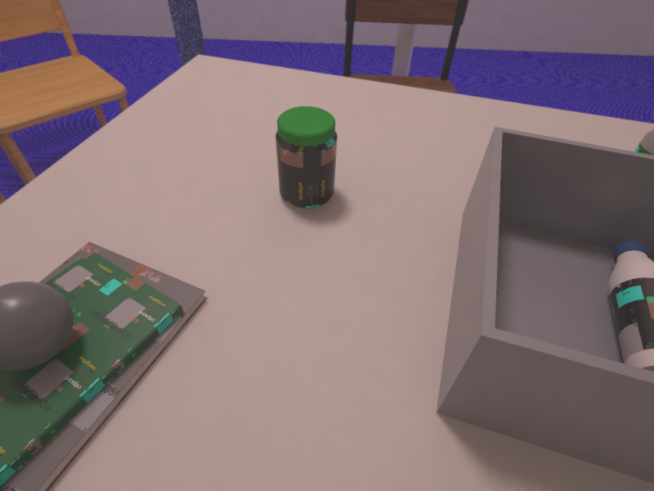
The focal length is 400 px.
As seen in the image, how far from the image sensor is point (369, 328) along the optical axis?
38.3cm

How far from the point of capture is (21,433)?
0.287 m

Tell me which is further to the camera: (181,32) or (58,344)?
(181,32)

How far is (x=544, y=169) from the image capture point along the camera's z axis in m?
0.423

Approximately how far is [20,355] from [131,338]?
3.00 inches

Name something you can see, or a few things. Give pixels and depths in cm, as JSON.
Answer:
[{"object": "jar", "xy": [306, 155], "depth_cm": 43.8}, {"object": "bottle", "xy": [633, 303], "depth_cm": 35.9}]

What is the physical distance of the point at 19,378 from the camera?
1.032ft

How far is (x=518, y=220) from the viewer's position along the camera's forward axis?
475 millimetres

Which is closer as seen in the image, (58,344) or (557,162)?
(58,344)

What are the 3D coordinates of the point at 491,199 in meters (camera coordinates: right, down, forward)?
(0.136, -0.038, 0.333)

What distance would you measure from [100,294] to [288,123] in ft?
0.828

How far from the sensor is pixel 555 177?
1.393ft

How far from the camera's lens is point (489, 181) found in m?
0.361

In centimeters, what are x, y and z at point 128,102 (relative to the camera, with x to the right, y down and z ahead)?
(-113.5, -81.7, 230.4)

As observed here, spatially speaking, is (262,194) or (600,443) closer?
(600,443)

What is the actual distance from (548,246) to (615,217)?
72 millimetres

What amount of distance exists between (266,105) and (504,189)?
415 mm

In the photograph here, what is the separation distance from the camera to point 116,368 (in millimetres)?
326
